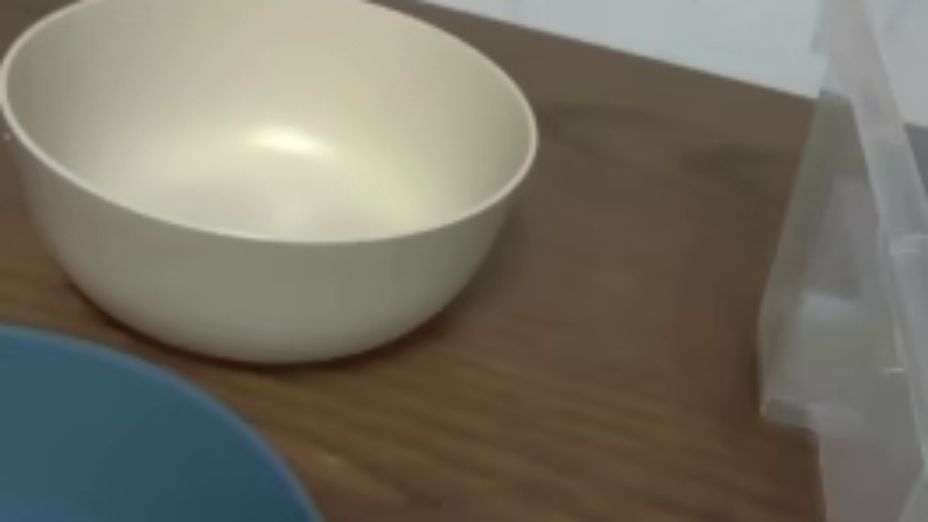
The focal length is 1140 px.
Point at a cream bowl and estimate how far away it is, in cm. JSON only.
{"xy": [267, 141], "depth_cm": 43.7}
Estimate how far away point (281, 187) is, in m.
0.428
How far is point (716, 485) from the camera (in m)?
0.351
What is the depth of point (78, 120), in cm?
38.4
